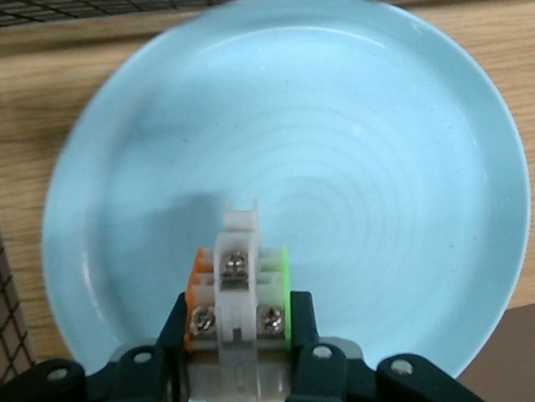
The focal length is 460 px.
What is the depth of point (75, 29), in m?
0.160
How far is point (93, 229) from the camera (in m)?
0.166
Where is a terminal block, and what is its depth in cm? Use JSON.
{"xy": [238, 289], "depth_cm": 12.7}
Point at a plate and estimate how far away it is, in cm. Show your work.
Location: (366, 164)
Edge pixels: (51, 178), (529, 186)
Size in the image = sqrt((529 - 51)^2 + (186 - 178)^2) = 478 px
Actual size: about 18.3 cm
Depth = focal length * actual size / size in the image = 460 * 18.3 / 478 = 17.6 cm
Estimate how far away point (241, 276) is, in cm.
12.8
